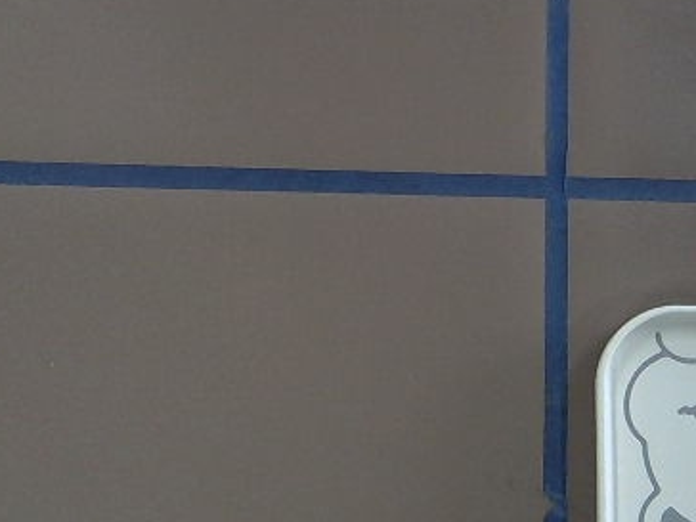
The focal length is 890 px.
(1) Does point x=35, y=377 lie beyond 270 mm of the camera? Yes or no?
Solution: Yes.
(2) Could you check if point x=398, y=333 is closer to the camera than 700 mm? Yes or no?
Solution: Yes.
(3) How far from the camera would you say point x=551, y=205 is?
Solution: 385 mm.
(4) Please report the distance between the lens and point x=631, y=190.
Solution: 386 mm.
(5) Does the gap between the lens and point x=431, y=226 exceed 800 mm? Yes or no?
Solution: No.
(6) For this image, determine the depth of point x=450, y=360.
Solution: 379 mm.
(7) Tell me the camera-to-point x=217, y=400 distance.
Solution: 376 mm.
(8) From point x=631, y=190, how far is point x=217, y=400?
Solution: 201 mm.
